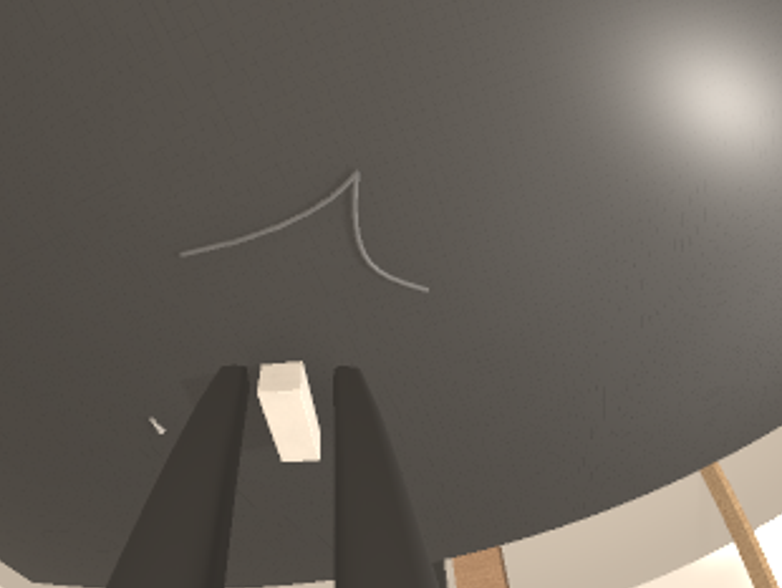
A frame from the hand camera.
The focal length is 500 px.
Please estimate how far the block located at (288, 412) lies ahead of the gripper tips along its pointing axis. Use mm. Return JSON.
=> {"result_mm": 250}
Please estimate how far the surface at (64, 152) lies ahead of the gripper tips along its pointing axis. Use mm. Return JSON.
=> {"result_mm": 300}
how far left-right is the block located at (288, 412) relative to the hand
Use mm. Return JSON. Use signs: + is right.
=> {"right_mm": -27}
As seen by the hand camera, should the hand move up or down to line up on the block located at (288, 412)? Return JSON.
=> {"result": "down"}
Relative to the gripper, how far over to the left or right is the surface at (64, 152) (mm)? Return JSON. Positive means right.
=> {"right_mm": -229}
